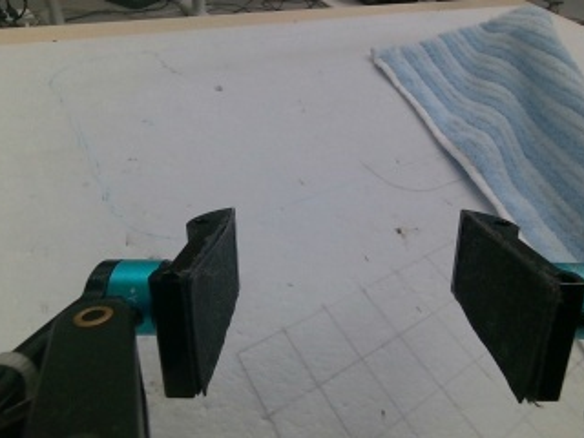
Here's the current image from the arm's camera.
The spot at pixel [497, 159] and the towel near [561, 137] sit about 3.7 cm from each other.
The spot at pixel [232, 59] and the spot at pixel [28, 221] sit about 18.8 cm from each other.
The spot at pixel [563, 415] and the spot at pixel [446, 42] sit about 30.5 cm from each other.
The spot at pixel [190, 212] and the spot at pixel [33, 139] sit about 9.5 cm from each other.
